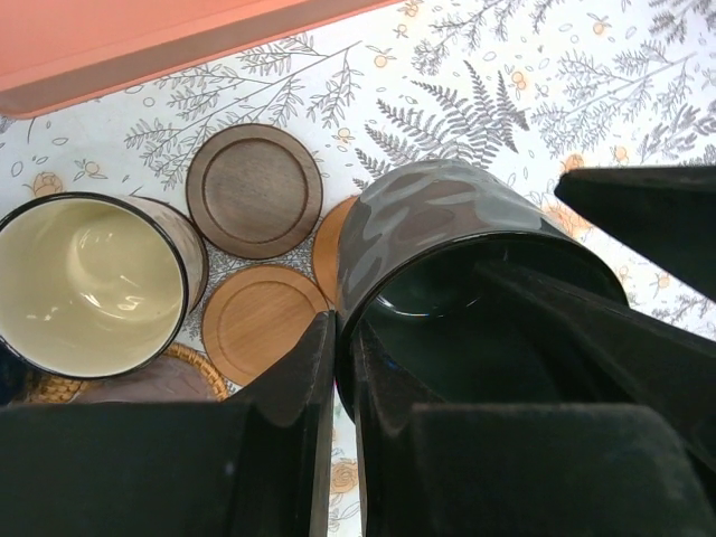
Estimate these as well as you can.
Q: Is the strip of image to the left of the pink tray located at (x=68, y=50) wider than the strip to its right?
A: no
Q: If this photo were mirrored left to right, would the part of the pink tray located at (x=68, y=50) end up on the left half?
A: no
